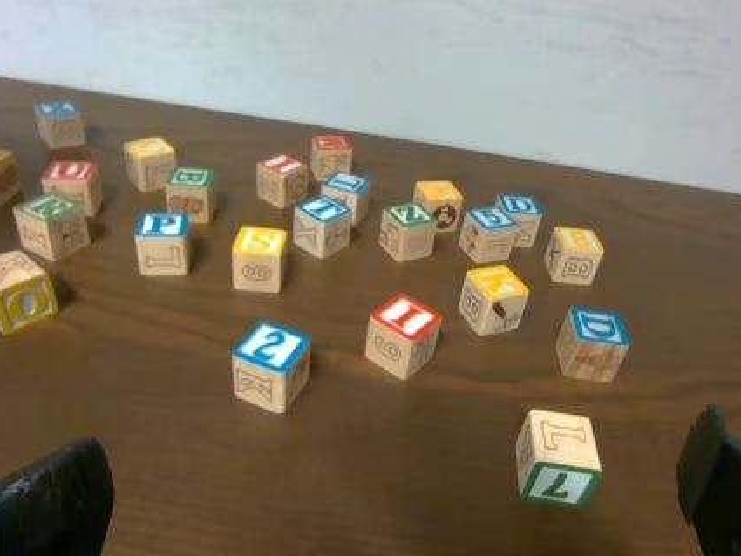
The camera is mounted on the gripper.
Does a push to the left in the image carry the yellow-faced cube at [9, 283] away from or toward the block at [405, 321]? away from
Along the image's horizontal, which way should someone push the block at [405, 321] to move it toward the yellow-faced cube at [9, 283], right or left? left
